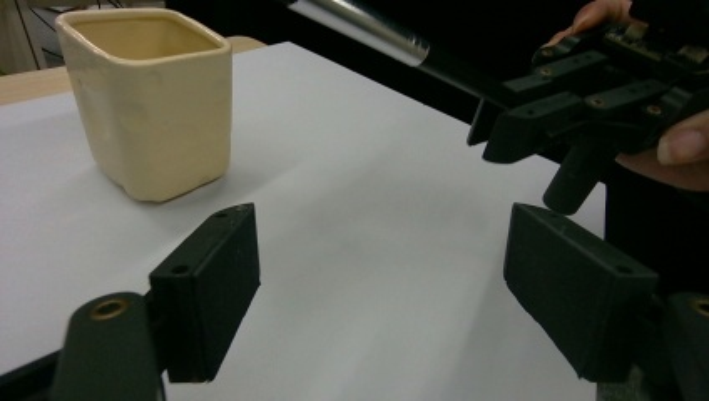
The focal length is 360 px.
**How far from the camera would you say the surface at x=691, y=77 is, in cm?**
About 15.7 centimeters from the camera.

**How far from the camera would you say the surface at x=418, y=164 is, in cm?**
About 39.0 centimeters from the camera.

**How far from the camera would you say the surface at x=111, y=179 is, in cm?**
About 27.3 centimeters from the camera.

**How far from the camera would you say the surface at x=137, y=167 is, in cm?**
About 23.6 centimeters from the camera.

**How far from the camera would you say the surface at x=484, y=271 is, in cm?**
About 29.2 centimeters from the camera.

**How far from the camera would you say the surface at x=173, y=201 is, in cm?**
About 27.1 centimeters from the camera.

